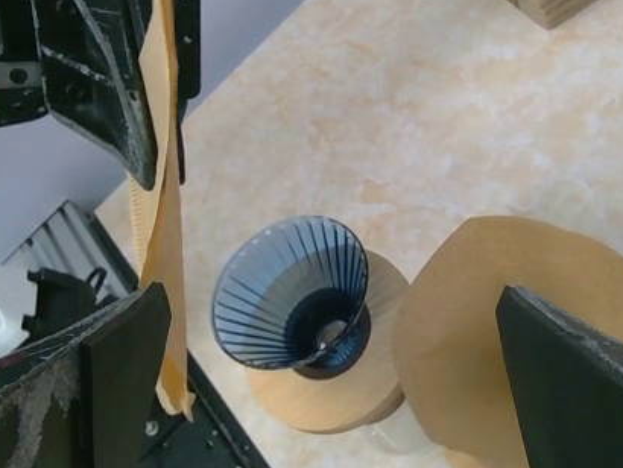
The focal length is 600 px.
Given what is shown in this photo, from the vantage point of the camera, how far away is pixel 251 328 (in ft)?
1.16

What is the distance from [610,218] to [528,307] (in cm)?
39.8

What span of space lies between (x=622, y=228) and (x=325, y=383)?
0.915 ft

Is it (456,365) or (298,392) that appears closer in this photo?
(456,365)

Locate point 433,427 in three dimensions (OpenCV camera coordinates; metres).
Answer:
(0.047, 0.074, 0.228)

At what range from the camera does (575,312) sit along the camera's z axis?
24.3cm

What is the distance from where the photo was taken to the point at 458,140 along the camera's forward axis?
22.86 inches

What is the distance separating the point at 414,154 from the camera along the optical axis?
1.962ft

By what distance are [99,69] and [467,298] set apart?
17.5 centimetres

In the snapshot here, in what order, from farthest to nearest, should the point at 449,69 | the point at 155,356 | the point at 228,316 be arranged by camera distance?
the point at 449,69 > the point at 228,316 > the point at 155,356

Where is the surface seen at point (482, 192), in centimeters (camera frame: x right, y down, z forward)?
(15.8, -3.8, 54.0)

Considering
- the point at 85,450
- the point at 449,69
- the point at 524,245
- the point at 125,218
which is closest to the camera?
the point at 85,450

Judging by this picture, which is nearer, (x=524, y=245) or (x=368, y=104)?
(x=524, y=245)

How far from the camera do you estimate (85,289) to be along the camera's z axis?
0.56 metres

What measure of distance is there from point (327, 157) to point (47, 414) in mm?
577

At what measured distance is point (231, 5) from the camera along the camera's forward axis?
0.83 m

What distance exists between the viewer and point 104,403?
110mm

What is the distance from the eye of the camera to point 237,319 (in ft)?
1.15

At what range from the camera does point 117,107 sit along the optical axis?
0.20 m

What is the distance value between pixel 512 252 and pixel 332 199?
1.224 feet

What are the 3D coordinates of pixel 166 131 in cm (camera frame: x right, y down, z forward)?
(-4.1, -2.9, 17.2)

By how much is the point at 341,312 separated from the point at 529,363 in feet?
0.85
